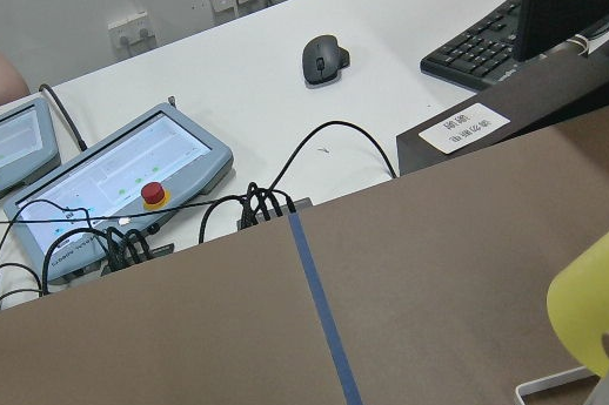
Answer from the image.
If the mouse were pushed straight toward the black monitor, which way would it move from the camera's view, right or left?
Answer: right
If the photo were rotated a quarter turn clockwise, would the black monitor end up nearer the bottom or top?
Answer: bottom
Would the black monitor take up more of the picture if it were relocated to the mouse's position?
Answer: no
